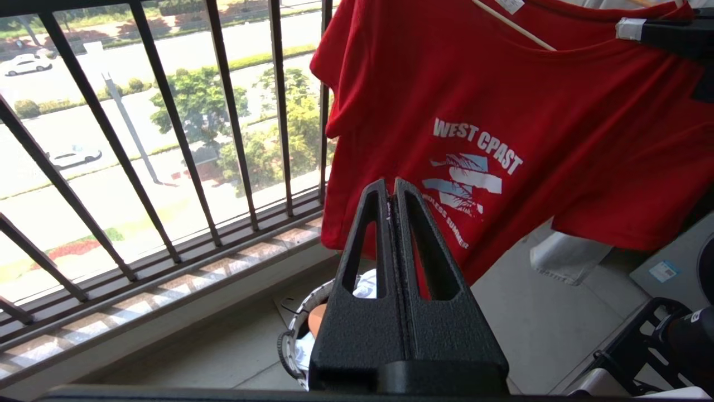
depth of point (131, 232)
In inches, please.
32.2 in
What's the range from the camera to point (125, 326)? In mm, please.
847 mm
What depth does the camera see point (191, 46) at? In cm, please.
64.1 cm
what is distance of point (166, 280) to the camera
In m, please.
0.904 m
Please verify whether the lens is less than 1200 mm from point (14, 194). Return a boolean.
true
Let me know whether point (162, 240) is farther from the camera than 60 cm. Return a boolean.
true
